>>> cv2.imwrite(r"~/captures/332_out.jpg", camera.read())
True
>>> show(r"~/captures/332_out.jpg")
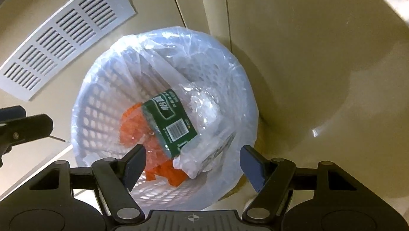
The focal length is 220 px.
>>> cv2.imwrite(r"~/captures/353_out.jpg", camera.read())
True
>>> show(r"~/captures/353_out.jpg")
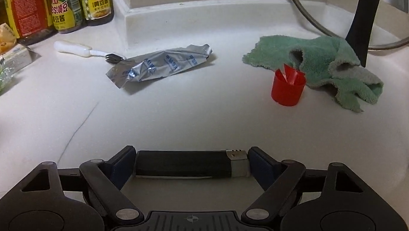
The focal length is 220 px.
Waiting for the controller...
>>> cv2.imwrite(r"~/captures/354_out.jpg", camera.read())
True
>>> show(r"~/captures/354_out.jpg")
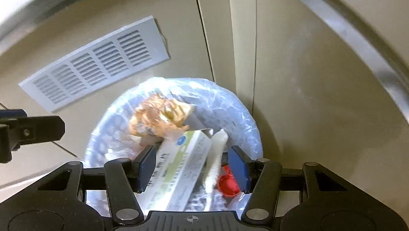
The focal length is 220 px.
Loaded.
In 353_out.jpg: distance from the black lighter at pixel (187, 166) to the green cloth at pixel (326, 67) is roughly 21.8 centimeters
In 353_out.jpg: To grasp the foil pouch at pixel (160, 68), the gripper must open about 3.1 centimeters.
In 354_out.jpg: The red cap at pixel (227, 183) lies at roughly 28.0 centimeters from the camera.
